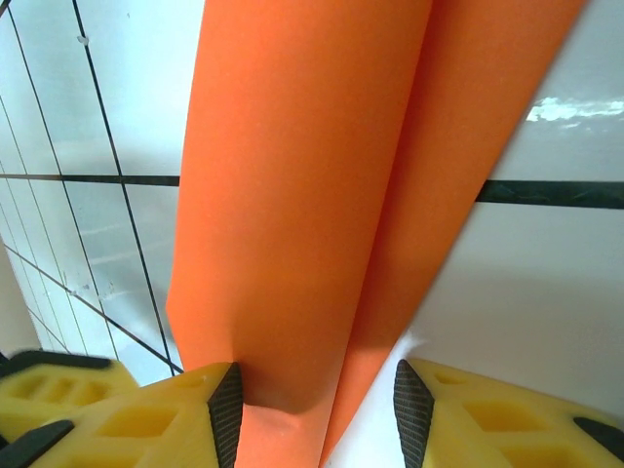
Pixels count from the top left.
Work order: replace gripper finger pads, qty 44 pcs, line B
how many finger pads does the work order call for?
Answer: 44 pcs
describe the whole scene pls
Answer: A folded orange sheet that looks like paper runs up through the middle of the view, lying over a glossy white surface with dark grid lines. Two yellow gripper fingers with dark ribbed pads come in from the bottom, one on each side of the sheet's lower end.
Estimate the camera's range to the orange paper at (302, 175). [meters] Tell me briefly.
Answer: That's 0.072 m.
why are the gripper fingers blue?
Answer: They're yellow with dark pads, not blue.
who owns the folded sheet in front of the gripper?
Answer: Can't tell who owns it from the photo.
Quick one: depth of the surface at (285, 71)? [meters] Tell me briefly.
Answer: About 0.067 m from the camera.
